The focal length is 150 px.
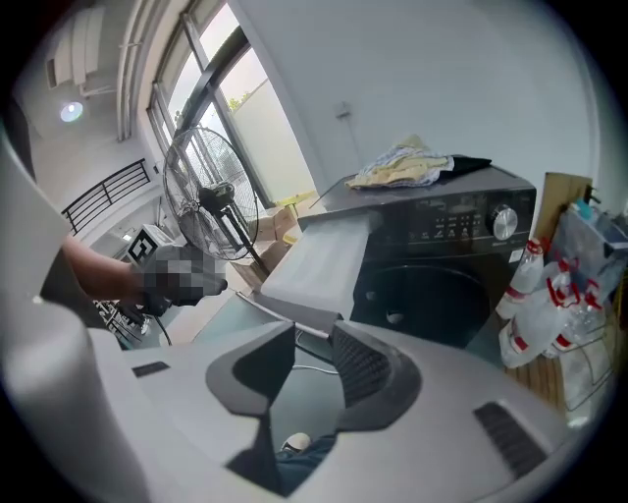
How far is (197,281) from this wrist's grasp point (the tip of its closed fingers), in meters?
0.228

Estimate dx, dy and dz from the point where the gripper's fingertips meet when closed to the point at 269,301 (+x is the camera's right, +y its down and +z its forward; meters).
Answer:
(-0.080, 0.046, 0.161)

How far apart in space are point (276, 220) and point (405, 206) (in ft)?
4.128

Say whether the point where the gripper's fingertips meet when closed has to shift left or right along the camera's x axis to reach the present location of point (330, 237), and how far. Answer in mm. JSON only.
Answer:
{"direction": "right", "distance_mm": 43}

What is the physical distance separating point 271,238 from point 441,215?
4.474ft

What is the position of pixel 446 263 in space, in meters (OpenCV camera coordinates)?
(0.290, 0.032, 0.260)

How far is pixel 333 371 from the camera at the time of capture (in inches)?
28.37

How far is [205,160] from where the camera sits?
177.8cm

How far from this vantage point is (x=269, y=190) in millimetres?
1742

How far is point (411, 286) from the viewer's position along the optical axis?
0.328 metres

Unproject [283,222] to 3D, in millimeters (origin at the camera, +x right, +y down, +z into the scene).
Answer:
(-311, -262, 1426)

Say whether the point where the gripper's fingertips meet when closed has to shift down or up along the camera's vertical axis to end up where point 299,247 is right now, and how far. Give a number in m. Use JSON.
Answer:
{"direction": "up", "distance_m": 0.058}

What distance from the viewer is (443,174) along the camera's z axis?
0.911ft

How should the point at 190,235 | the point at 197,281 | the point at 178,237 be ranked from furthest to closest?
the point at 178,237 > the point at 190,235 > the point at 197,281

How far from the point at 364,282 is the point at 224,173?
2.368 m

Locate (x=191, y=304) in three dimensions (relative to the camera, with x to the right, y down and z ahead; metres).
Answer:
(-0.258, 0.116, 0.248)

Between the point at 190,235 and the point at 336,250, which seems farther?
the point at 190,235

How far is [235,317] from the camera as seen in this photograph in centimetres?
133.9

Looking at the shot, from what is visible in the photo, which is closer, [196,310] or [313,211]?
[313,211]

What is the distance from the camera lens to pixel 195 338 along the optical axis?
1293 mm

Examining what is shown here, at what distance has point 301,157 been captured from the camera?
1.293m

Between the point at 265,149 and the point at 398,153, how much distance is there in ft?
4.961

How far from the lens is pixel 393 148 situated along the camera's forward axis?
0.421m

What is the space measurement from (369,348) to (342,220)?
0.308 meters

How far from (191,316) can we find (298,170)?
2413 millimetres

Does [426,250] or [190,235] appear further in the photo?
[190,235]

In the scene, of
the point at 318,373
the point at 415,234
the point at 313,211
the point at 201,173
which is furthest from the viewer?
the point at 201,173
